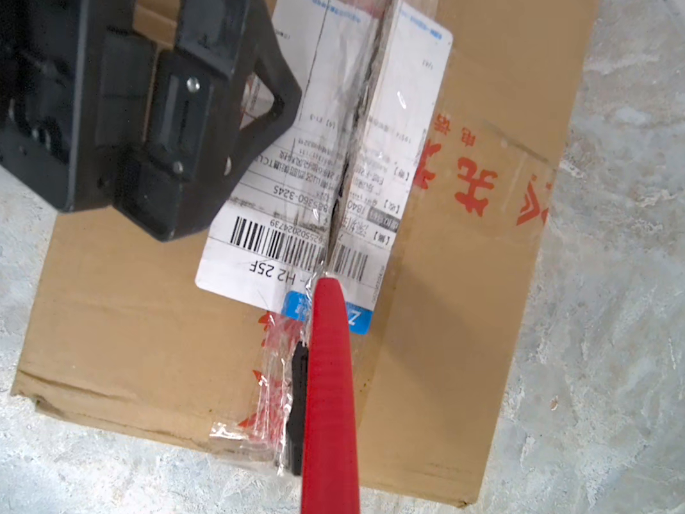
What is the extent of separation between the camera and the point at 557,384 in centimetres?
36.1

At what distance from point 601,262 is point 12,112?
40.8 cm

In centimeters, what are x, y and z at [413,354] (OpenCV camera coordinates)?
(3.0, 4.0, 18.3)

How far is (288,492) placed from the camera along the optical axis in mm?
295

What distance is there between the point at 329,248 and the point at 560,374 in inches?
11.15

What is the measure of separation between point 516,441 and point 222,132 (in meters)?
0.331

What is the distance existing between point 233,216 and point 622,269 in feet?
1.168

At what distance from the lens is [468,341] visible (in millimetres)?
191

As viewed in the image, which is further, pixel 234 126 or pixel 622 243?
pixel 622 243

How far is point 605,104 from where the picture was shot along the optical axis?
1.293 feet

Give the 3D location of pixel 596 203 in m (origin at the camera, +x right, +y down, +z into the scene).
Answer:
(0.214, -0.039, 0.385)

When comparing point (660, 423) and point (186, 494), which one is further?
point (660, 423)

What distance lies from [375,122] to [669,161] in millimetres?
358

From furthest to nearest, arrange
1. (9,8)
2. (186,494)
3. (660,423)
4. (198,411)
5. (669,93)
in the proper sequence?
(669,93), (660,423), (186,494), (198,411), (9,8)

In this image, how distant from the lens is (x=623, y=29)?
405 millimetres

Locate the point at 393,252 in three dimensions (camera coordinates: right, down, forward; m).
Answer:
(0.020, 0.000, 0.180)

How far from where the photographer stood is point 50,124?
11.2 centimetres

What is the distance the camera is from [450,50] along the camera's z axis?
0.193m

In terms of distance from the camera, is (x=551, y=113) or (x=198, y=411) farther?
(x=551, y=113)

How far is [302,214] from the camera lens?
173mm

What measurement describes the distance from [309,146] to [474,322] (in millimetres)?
100

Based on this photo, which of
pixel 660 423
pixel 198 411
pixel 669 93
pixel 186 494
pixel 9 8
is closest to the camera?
pixel 9 8

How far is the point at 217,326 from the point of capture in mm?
170
